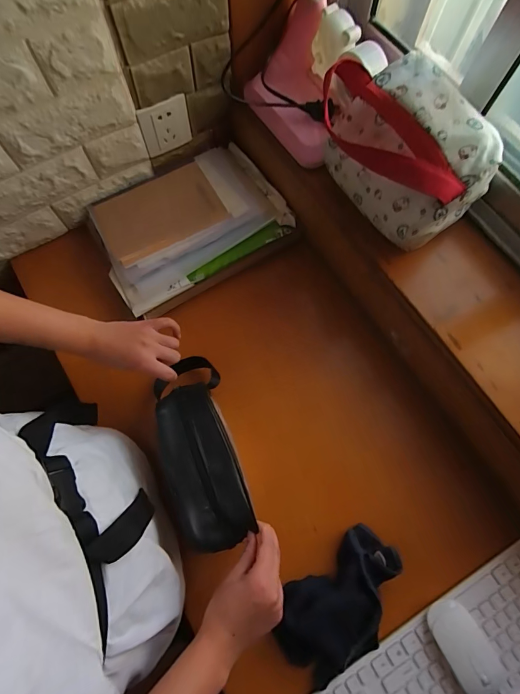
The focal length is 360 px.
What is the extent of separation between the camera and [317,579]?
510 millimetres

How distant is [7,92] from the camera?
1.508 ft

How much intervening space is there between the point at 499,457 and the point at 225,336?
0.483 meters

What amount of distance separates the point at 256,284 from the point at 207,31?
1.245ft

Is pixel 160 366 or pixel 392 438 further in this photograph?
pixel 392 438

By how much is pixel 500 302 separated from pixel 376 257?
0.190 metres

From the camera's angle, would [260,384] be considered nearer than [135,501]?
No

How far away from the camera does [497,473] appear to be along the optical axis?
549 mm

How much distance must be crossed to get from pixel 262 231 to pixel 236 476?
413 mm

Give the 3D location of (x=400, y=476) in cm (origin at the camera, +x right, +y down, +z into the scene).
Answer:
(23.1, 21.3, 59.2)

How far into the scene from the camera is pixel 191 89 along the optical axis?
23.23 inches

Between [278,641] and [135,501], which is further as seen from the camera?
[278,641]

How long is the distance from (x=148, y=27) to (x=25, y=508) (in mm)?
589

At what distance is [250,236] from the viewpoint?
0.634 metres

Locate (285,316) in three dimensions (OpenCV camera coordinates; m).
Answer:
(0.048, -0.058, 0.687)

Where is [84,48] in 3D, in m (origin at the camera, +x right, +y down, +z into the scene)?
(-0.225, -0.383, 0.463)

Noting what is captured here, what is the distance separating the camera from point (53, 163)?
56.7 cm

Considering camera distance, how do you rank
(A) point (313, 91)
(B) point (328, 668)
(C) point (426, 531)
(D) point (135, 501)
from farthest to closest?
(A) point (313, 91) → (C) point (426, 531) → (B) point (328, 668) → (D) point (135, 501)

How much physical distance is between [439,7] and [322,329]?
2.618 feet

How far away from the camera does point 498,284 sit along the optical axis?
539 millimetres

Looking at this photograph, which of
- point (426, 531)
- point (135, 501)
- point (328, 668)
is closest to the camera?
point (135, 501)

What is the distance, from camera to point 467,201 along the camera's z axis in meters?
0.435

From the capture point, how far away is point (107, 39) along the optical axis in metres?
0.472
